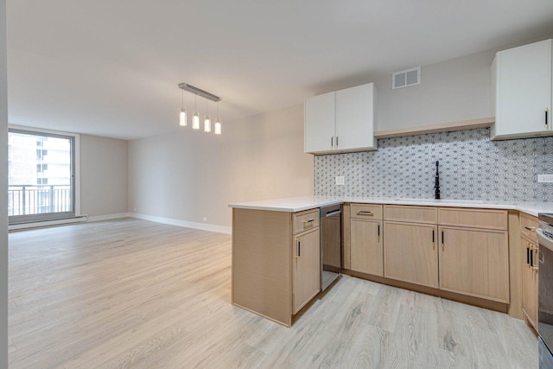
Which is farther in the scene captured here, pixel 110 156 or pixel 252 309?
pixel 110 156

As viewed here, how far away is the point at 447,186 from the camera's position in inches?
102

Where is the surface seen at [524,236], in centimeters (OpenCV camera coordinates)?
(193, 40, 180)

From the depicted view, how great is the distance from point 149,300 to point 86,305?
52 cm

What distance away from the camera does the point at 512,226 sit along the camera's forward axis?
1.93 meters

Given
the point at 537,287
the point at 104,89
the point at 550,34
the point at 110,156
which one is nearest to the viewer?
the point at 537,287

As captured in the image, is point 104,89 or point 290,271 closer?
point 290,271

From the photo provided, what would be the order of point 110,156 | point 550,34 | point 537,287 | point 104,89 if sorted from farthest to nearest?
point 110,156, point 104,89, point 550,34, point 537,287

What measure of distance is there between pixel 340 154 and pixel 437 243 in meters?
1.62

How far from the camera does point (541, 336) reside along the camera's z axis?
4.18 feet

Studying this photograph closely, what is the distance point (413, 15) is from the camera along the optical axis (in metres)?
1.91

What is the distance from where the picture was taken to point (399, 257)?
2396mm

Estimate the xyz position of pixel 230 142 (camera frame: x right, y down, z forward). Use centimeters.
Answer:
(-99, -91, 497)

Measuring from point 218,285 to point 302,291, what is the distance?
3.50ft

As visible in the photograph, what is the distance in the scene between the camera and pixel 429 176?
2691 mm

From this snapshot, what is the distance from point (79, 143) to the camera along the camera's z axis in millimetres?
6363

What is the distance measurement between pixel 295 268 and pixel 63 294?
2.37 meters

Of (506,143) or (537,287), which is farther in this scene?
(506,143)

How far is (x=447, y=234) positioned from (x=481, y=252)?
0.28 meters

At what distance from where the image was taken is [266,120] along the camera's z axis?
4391 mm

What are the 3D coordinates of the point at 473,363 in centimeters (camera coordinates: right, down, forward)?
(120, 110, 142)

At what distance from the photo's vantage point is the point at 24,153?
562 centimetres

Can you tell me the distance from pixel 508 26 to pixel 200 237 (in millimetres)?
5095
